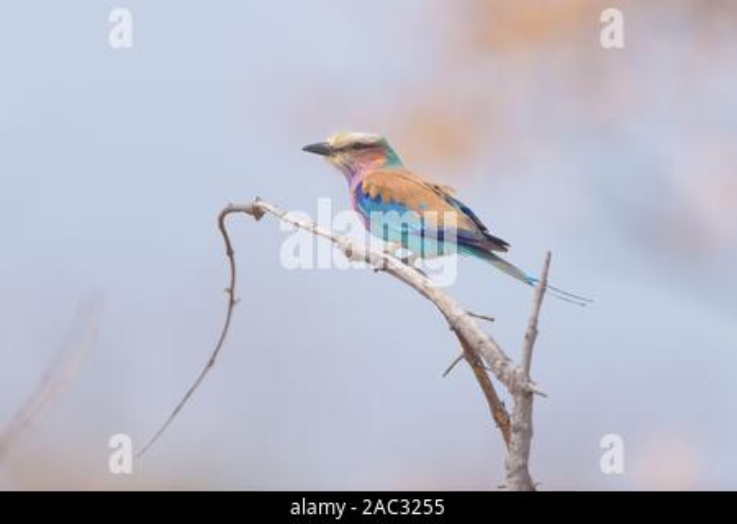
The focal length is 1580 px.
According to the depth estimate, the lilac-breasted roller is 1.64 metres from the camera.
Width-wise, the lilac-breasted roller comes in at 0.08 metres.
